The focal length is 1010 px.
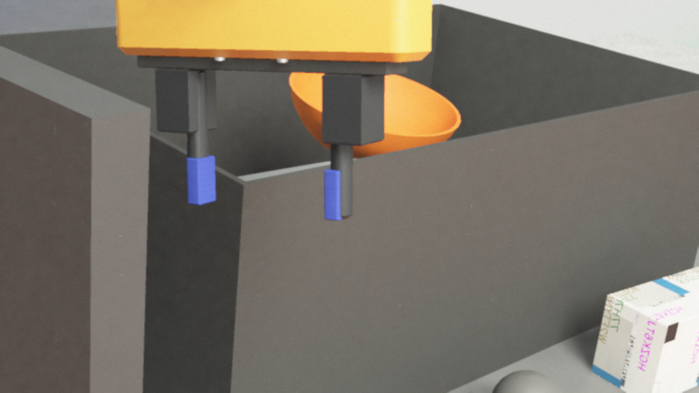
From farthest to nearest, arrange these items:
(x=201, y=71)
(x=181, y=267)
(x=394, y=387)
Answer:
1. (x=394, y=387)
2. (x=181, y=267)
3. (x=201, y=71)

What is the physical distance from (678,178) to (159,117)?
63.5cm

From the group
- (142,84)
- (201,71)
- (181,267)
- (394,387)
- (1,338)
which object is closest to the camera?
(1,338)

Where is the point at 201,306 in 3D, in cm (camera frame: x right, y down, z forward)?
(-9.6, 7.1, 65.9)

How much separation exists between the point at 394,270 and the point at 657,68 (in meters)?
0.471

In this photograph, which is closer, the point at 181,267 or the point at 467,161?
the point at 181,267

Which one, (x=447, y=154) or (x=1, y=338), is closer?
(x=1, y=338)

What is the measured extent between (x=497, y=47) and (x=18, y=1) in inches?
49.42

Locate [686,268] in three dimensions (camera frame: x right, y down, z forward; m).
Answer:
(0.351, 0.075, 1.051)

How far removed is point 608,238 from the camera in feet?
3.010

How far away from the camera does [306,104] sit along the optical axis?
0.833m

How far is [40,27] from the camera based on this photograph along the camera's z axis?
188.3 cm

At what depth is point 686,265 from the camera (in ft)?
3.441

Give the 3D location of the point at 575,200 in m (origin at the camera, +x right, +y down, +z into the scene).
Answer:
(0.192, 0.004, 0.858)

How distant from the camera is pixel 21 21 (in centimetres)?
191.5

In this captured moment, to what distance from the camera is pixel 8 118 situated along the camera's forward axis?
1.023 feet

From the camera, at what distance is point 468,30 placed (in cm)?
122.7

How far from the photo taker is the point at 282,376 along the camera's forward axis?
68.0 centimetres

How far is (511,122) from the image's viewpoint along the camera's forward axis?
1.202 metres

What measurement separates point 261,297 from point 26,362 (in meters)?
0.309

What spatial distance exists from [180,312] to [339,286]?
4.28 inches

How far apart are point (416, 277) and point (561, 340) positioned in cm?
24.0

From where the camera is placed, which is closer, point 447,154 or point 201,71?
point 201,71
